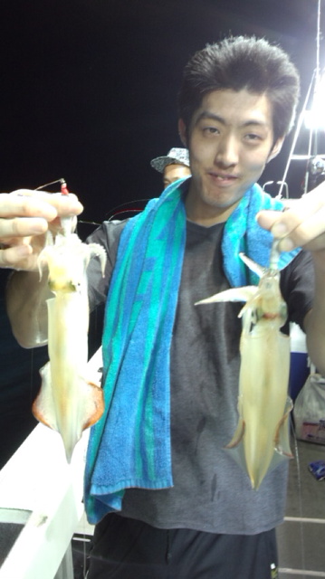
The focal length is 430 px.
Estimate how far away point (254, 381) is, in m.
0.429
